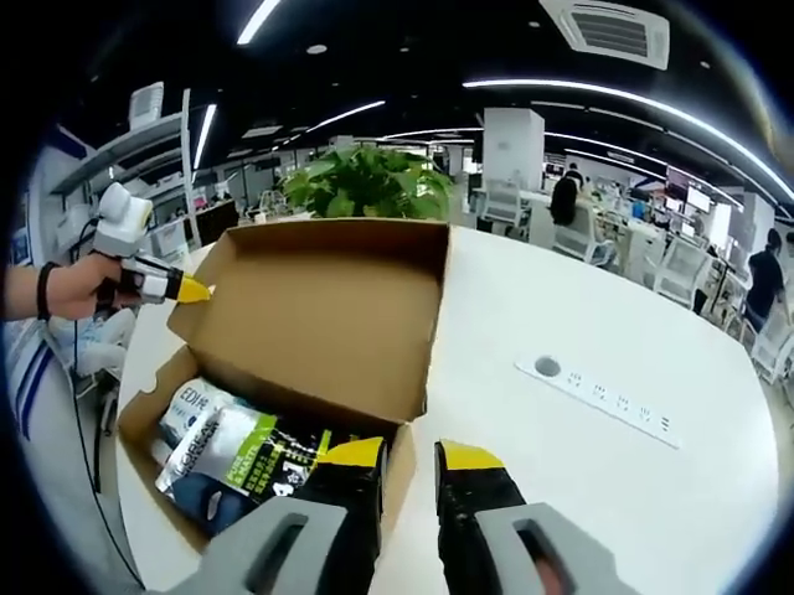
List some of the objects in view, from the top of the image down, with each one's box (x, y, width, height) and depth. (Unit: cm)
1. green potted plant: [282, 146, 171, 73], 45.9 cm
2. white office chair: [481, 180, 43, 48], 279.0 cm
3. white office chair: [552, 202, 62, 65], 187.4 cm
4. open brown cardboard box: [119, 219, 330, 331], 22.1 cm
5. white power strip: [516, 356, 165, 93], 29.7 cm

